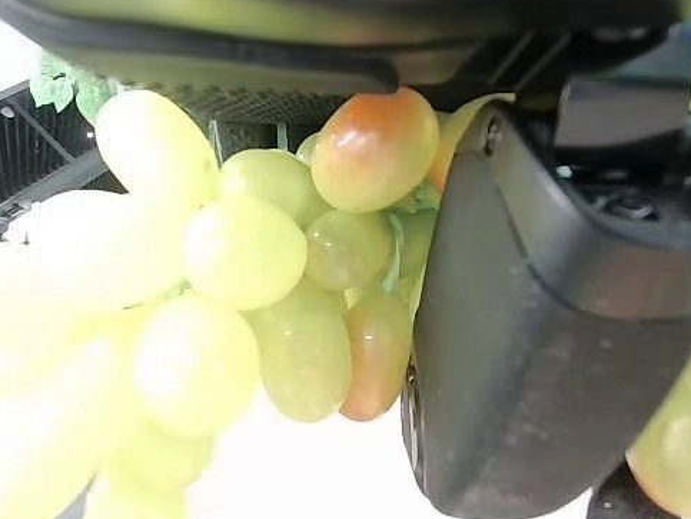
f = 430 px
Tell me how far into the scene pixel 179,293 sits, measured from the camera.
From the lens, pixel 179,293 is about 8.1 cm away.
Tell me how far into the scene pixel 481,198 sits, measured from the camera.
From the lens, pixel 481,198 is about 6.6 cm away.
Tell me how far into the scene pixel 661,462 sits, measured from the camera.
From the lens, pixel 661,462 is about 7.6 cm away.
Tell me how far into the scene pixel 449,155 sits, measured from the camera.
From the lens, pixel 449,155 is about 8.1 cm away.
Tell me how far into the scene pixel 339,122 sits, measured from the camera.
From the lens, pixel 339,122 is about 7.8 cm away.
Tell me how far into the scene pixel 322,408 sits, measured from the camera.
From the lens, pixel 322,408 is about 8.5 cm away.
